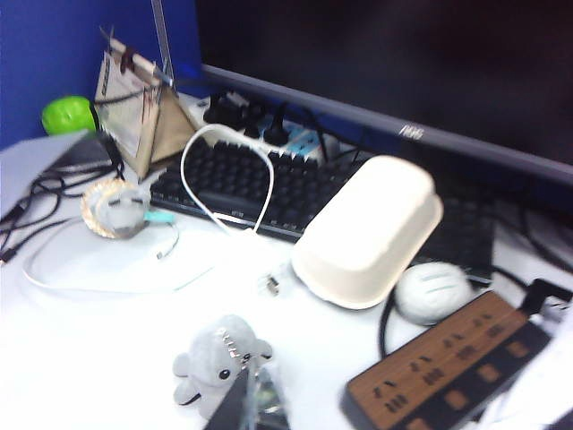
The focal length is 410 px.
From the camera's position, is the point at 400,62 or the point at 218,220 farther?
the point at 218,220

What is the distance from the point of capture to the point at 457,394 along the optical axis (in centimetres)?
32.4

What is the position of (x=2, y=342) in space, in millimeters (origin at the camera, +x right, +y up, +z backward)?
(-278, -124, -391)

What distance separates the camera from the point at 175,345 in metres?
0.393

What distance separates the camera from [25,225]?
20.23 inches

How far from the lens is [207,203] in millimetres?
523

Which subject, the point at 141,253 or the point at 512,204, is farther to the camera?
the point at 512,204

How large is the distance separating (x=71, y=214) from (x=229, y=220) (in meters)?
0.215

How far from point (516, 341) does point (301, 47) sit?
0.375 meters

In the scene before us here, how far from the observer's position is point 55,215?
21.12 inches

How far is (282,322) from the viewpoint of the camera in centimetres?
41.5

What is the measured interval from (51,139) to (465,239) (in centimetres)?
56.4

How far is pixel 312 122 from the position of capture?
2.150ft

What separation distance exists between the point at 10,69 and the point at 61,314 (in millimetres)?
377

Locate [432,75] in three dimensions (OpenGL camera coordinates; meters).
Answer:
(0.141, 0.138, -0.409)

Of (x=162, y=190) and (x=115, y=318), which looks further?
(x=162, y=190)

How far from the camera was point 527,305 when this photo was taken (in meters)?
0.436
